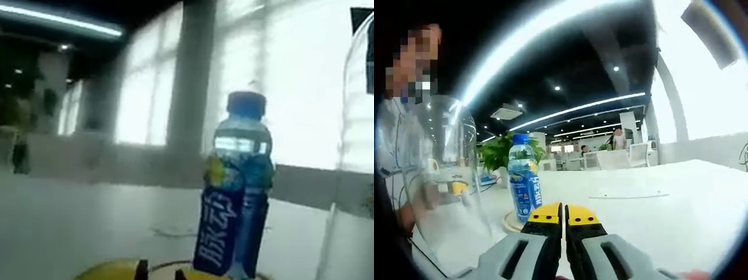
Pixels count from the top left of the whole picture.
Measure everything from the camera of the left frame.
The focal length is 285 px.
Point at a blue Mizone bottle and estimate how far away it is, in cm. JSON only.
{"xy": [231, 195], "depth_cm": 25.3}
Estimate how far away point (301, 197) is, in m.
1.611
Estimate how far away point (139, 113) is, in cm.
385.9
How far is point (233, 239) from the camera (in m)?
0.252
